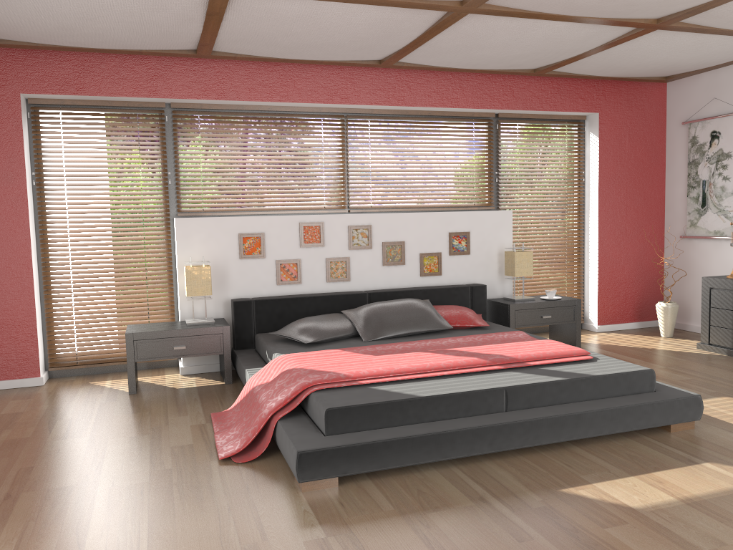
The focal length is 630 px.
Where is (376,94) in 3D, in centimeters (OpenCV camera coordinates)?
(9, -151, 531)

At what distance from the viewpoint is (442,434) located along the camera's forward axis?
288 centimetres

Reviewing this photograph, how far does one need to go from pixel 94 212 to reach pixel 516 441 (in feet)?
11.8

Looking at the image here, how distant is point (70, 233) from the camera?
4.87 meters

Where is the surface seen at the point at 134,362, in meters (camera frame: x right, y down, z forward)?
(-1.60, 0.60, 4.39)

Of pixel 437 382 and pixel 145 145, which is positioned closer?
pixel 437 382

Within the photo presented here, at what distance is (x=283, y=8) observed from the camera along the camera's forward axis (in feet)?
11.8

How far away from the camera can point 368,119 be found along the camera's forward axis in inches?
219

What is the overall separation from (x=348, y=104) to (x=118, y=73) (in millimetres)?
1776

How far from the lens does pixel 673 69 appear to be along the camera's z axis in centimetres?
532

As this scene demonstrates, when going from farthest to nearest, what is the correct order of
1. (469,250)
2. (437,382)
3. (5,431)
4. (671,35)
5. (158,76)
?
1. (469,250)
2. (158,76)
3. (671,35)
4. (5,431)
5. (437,382)

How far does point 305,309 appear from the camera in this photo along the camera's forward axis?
496cm

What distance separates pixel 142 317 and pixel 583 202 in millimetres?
4252

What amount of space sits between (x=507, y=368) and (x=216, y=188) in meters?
2.83

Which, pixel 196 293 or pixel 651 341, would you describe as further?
pixel 651 341

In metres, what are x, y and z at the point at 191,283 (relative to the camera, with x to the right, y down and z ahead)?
(-1.26, 0.06, 4.56)

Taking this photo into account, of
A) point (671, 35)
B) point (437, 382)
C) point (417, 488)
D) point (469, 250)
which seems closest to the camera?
point (417, 488)

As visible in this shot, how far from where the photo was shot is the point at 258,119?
5.19 m

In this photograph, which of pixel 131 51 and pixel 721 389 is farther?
pixel 131 51

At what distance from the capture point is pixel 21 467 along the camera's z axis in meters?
3.08

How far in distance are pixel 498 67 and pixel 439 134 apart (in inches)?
31.6

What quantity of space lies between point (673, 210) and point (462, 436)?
14.6 feet

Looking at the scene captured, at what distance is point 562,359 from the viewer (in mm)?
3624
